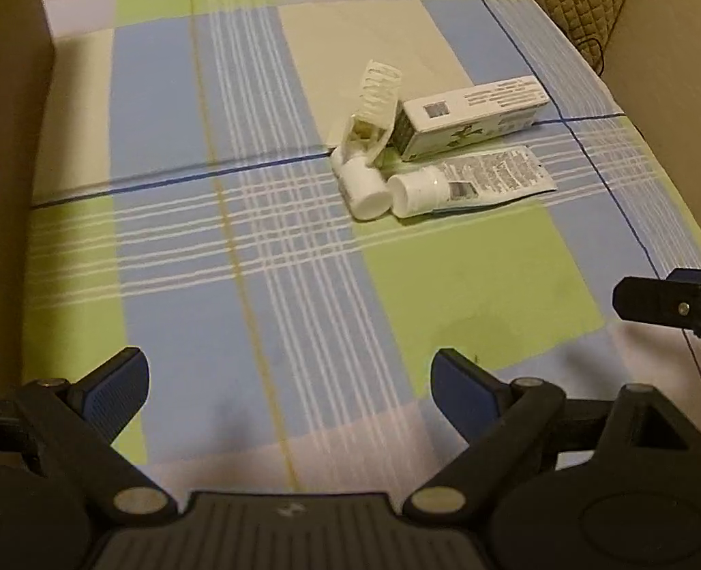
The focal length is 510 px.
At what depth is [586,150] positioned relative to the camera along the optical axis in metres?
0.389

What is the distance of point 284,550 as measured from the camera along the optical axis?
0.179 ft

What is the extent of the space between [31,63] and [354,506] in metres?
0.351

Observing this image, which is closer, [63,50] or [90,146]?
[90,146]

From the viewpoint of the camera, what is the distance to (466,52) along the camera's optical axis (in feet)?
1.352

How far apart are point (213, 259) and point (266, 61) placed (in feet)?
0.582

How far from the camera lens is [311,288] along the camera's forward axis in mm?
294

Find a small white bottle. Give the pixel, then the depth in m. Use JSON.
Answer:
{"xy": [363, 191], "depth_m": 0.299}

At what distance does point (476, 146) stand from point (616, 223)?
128 millimetres

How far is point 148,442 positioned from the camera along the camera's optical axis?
0.238 metres

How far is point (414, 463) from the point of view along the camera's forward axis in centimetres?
25.8

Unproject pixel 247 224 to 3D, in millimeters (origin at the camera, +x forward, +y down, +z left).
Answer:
(304, -37, 62)

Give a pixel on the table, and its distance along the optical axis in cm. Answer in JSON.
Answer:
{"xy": [235, 291], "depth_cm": 28.4}

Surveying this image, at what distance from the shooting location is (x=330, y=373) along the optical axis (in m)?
0.273

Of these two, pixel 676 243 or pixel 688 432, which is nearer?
pixel 688 432

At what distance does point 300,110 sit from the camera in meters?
0.349

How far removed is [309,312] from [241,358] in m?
0.047

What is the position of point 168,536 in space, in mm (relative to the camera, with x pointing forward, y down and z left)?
(54, 32, 21)

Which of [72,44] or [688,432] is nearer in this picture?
[688,432]

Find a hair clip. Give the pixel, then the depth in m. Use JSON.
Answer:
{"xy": [372, 114], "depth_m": 0.290}
